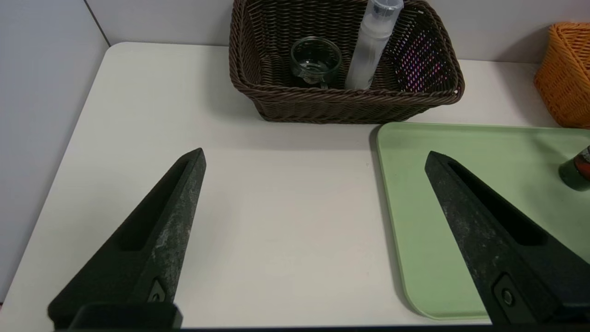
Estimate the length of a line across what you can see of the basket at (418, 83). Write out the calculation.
Actual size ~ 29.8 cm
Edges: (229, 61), (457, 61)
Size in the image = 457 - 229 = 228 px
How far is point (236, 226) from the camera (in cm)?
36.2
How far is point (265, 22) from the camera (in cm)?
45.8
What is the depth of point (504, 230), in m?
0.078
